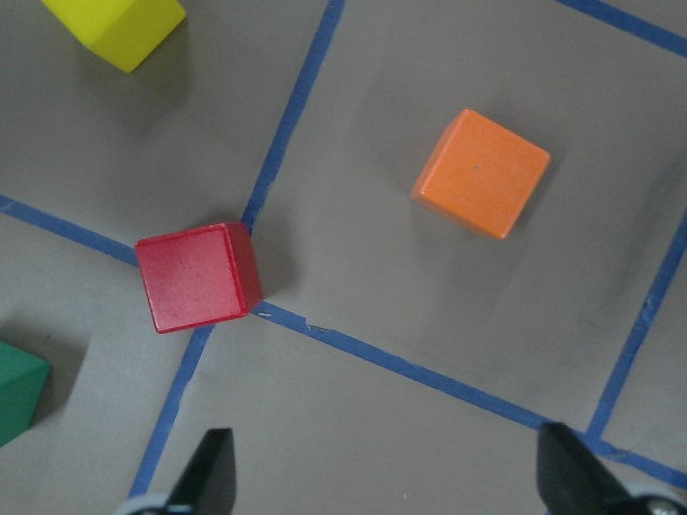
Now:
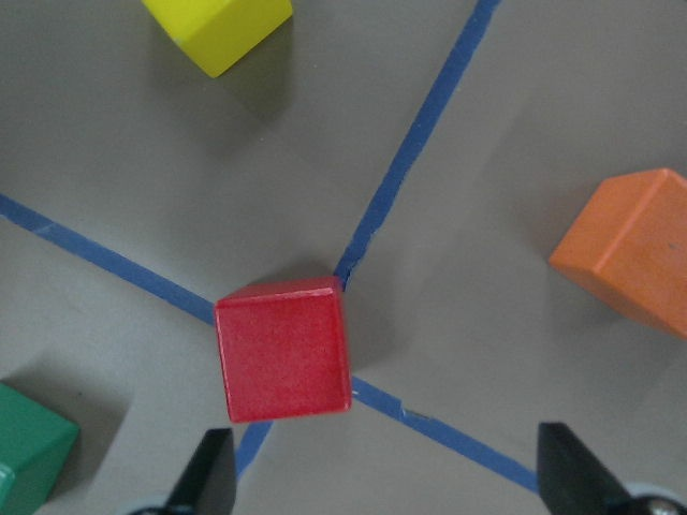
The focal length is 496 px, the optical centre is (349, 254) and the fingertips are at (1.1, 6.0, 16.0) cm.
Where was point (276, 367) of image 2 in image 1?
[186, 288]
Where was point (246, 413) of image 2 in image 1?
[167, 326]
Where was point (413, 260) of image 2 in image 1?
[303, 204]
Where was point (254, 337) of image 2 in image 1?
[168, 266]
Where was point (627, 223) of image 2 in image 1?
[442, 153]
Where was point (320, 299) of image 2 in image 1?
[215, 232]
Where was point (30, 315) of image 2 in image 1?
[2, 278]
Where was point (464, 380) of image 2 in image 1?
[354, 297]
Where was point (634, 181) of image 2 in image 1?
[453, 122]
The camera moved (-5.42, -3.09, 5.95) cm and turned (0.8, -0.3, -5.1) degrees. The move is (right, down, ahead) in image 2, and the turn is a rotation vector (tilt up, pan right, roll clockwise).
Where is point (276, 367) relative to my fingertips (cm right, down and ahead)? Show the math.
In image 1: (186, 288)
Lens distortion: small
Without the rotation = (186, 288) rotated by (-0.8, 0.3, 5.1) degrees = (186, 280)
Disparity in x = 186 - 276 = -90 px
Pixels from centre = 186 - 349 = -163 px
Depth = (focal length * move right - pixels from centre * move ahead) / disparity = (496 * (-5.42) - (-163) * 5.95) / (-90) = (-2688.32 - (-969.85)) / (-90) = -1718.47 / (-90) = 19.1 cm
Right of the camera = (x - centre x) * depth / focal length = (276 - 349) * 19.1 / 496 = -2.8 cm
Down from the camera = (y - centre y) * depth / focal length = (367 - 254) * 19.1 / 496 = 4.4 cm
Offset = (right, down, depth) - fingertips = (-2.8, 4.4, 19.1) - (1.1, 6.0, 16.0) = (-3.9, -1.6, 3.1) cm
Between the fingers? no
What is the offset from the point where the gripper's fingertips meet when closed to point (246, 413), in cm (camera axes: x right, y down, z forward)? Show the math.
In image 1: (167, 326)
Lens distortion: small
Without the rotation = (167, 326) rotated by (-0.8, 0.3, 5.1) degrees = (164, 317)
Disparity in y = 317 - 413 = -96 px
Pixels from centre = 317 - 254 = 63 px
Depth = (focal length * move down - pixels from centre * move ahead) / disparity = (496 * (-3.09) - 63 * 5.95) / (-96) = (-1532.64 - 374.85) / (-96) = -1907.49 / (-96) = 19.9 cm
Right of the camera = (x - centre x) * depth / focal length = (246 - 349) * 19.9 / 496 = -4.1 cm
Down from the camera = (y - centre y) * depth / focal length = (413 - 254) * 19.9 / 496 = 6.4 cm
Offset = (right, down, depth) - fingertips = (-4.1, 6.4, 19.9) - (1.1, 6.0, 16.0) = (-5.2, 0.4, 3.9) cm
Between the fingers? no
